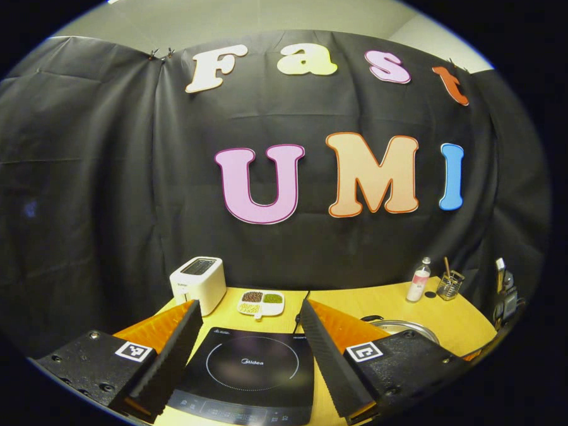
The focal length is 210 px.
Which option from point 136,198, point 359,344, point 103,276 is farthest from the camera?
point 136,198

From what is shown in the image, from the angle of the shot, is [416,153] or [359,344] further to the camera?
[416,153]

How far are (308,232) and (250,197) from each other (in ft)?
0.79

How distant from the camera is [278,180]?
0.66 m

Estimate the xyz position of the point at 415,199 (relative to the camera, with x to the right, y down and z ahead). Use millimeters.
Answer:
(471, -52, 606)

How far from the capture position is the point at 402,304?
53.1 cm

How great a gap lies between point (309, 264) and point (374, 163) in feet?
1.49

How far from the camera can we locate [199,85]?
621mm

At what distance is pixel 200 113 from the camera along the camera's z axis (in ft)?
2.11

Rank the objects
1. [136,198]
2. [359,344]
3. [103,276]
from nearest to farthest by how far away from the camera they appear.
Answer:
[359,344] < [103,276] < [136,198]

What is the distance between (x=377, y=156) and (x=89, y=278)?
1095 mm

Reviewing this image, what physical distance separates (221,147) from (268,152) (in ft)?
0.57

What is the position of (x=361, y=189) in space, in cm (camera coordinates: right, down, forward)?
(25.8, -8.5, 62.5)

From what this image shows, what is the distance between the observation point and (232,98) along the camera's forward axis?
2.041 feet

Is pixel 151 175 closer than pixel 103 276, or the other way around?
pixel 103 276

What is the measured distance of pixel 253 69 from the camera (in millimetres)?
590

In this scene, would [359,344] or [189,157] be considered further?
[189,157]

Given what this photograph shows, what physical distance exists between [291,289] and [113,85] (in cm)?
119.9

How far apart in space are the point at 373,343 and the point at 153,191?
0.90 meters

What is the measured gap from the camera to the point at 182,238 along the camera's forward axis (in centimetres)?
72.5

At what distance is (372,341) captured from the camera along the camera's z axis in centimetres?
7.1

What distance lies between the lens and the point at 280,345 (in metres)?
0.37

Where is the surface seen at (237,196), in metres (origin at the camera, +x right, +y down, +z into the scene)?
(-0.160, -0.065, 0.683)
